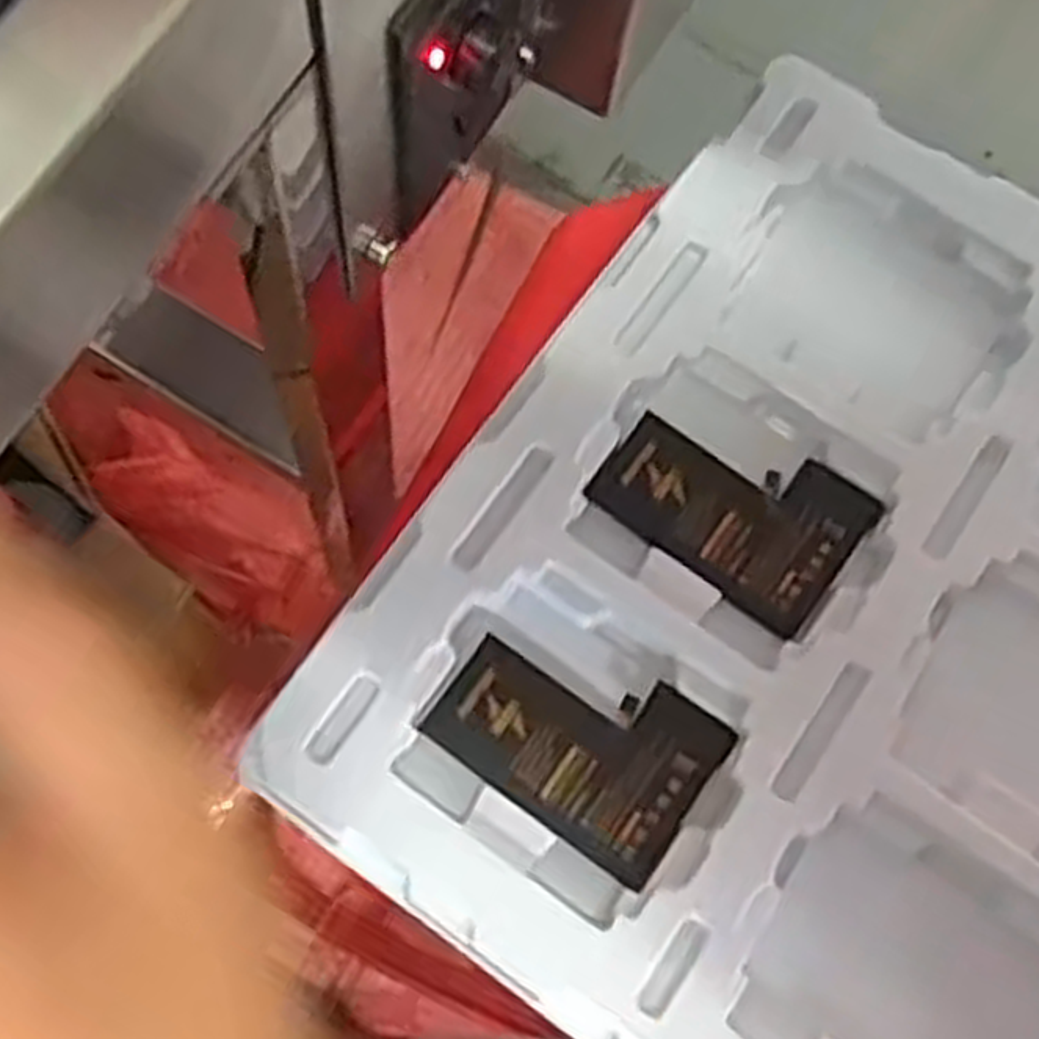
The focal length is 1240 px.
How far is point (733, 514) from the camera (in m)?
0.41
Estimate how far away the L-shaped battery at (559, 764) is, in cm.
38.4
